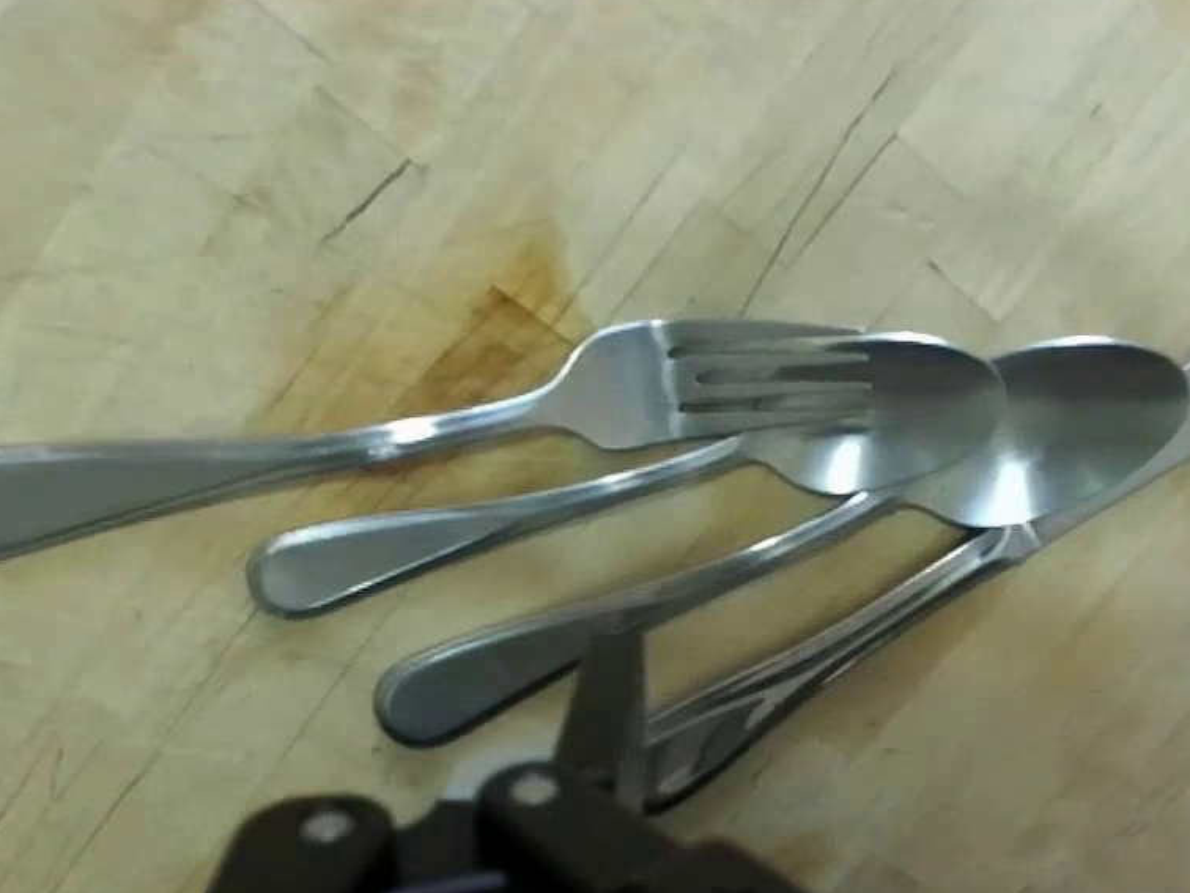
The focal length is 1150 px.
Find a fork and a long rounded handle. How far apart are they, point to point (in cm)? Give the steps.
Fork: pixel (671, 378), depth ≈ 24.9 cm
Long rounded handle: pixel (482, 670), depth ≈ 26.8 cm
Offset in the image plane ≈ 7.9 cm
Depth offset = 26.8 - 24.9 = 1.9 cm
Straight-line distance = √(offset in the image plane² + depth offset²) = √(7.9² + 1.9²) = 8.1 cm
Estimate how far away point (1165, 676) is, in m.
0.306
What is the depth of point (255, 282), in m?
0.228
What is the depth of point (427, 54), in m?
0.218
